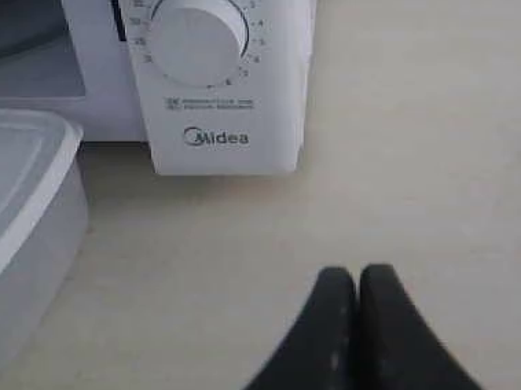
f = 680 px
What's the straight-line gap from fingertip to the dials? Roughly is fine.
23 centimeters.
